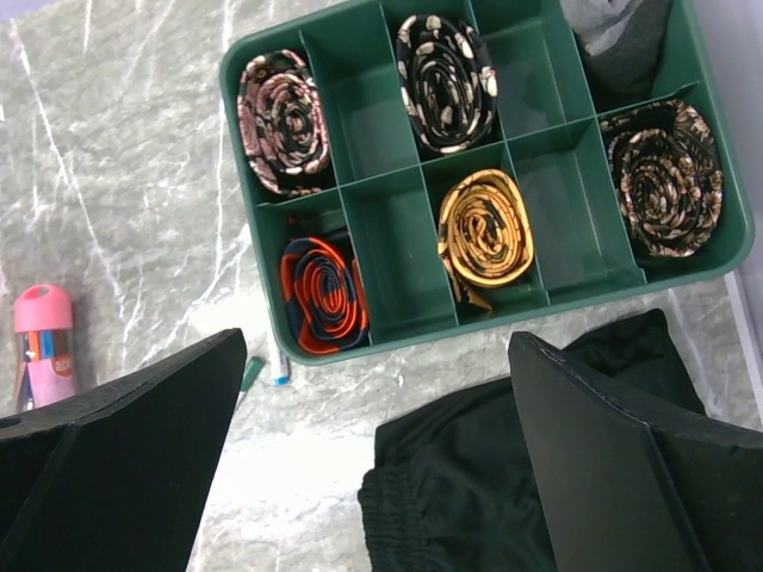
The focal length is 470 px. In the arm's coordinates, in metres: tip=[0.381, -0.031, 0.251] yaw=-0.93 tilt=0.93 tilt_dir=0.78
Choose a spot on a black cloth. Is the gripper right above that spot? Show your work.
Black cloth: pixel (477, 478)
Spot straight below the gripper: (439, 317)
Offset right in the picture ≈ 0.030 m
Offset up in the picture ≈ -0.117 m
Picture right, in the arm's axes = (cos(yaw), sin(yaw)) = (cos(-0.93), sin(-0.93)) = (0.598, -0.802)
Picture up, in the arm's axes = (-sin(yaw), cos(yaw)) = (0.802, 0.598)
Move = offset right × picture right + offset up × picture up = 0.030 × (0.598, -0.802) + (-0.117) × (0.802, 0.598) = (-0.076, -0.094) m
Target = tip + move = (0.381, -0.031) + (-0.076, -0.094) = (0.305, -0.125) m
Length of the move = √((-0.076)² + (-0.094)²) = 0.121 m
Lined up (within 0.02 m)? 0.121 ≥ 0.02, so no
